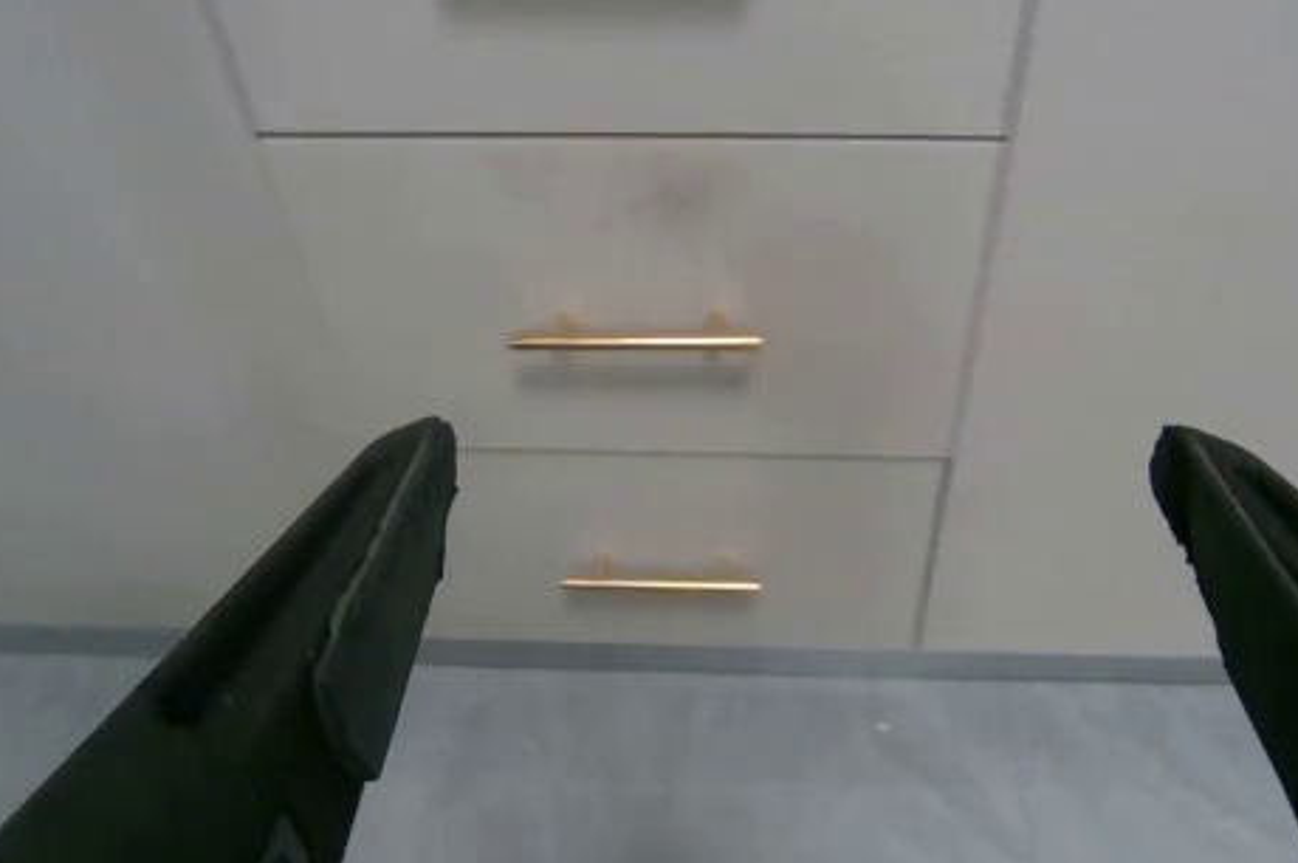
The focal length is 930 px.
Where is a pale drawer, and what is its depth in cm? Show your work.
Location: (475, 235)
Edge pixels: (318, 293), (970, 299)
Apparent span = √((970 − 318)² + (299 − 293)²) = 652 px
Physical span ≈ 39.7 cm
Depth = focal length × physical span ÷ apparent span = 930 × 39.7 ÷ 652 = 56.6 cm
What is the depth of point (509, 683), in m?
0.861
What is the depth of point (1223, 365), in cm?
57.7
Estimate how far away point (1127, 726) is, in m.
0.811
